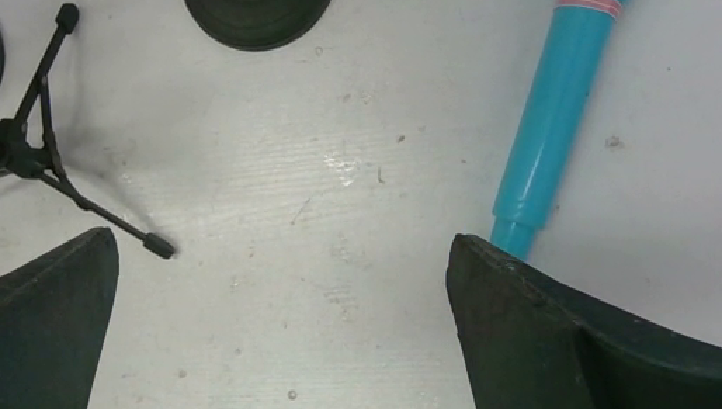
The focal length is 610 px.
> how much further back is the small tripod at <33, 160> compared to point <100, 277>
~243 mm.
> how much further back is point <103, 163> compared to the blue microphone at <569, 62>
~59 mm.
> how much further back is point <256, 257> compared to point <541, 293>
~310 mm.
